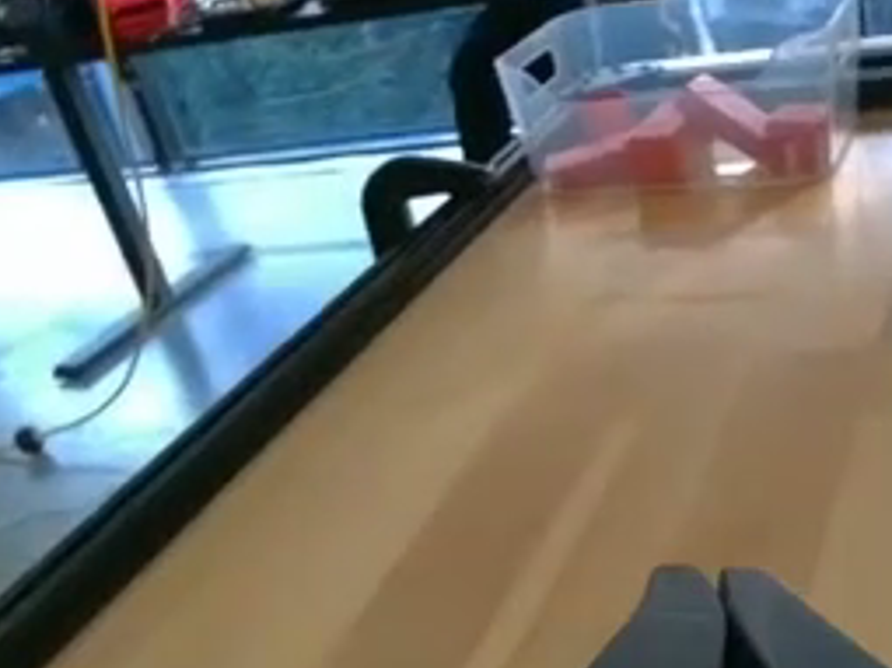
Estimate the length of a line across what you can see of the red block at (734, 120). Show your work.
Physical size ≈ 5.3 cm
Edge pixels: (686, 88), (765, 141)
Size in pixels = √((765 - 686)² + (141 - 88)²) = 95 px
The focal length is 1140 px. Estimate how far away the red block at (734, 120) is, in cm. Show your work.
Distance from the camera = focal length × physical size / size in pixels = 1140 × 5.3 / 95 = 63.6 cm
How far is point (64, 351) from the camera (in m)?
2.995
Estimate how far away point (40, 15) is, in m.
2.255
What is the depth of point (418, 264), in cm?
59.9
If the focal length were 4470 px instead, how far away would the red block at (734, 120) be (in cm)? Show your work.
Distance from the camera = focal length × physical size / size in pixels = 4470 × 5.3 / 95 = 249.4 cm
